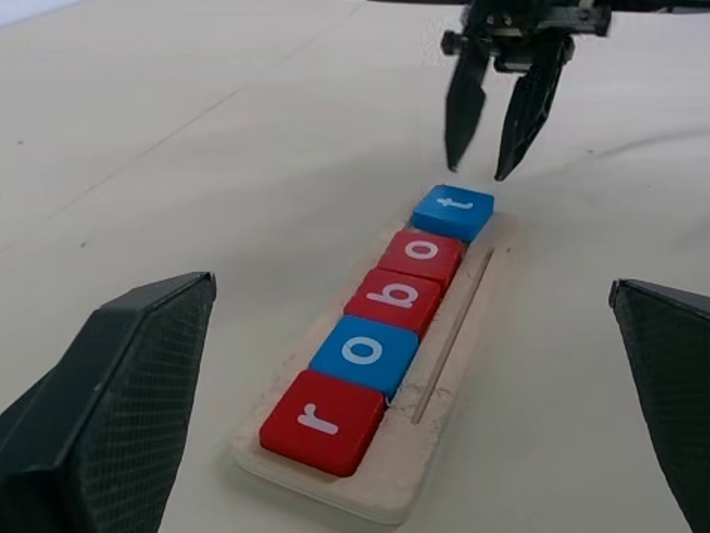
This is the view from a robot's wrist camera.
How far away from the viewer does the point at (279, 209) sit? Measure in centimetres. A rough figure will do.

32 centimetres

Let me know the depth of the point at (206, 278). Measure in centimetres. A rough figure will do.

10 centimetres

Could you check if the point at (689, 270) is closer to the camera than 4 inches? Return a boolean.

false

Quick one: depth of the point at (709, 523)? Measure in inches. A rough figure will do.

3 inches

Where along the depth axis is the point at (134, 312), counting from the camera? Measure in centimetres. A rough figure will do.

8 centimetres

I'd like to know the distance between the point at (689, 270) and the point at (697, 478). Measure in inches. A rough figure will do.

8 inches

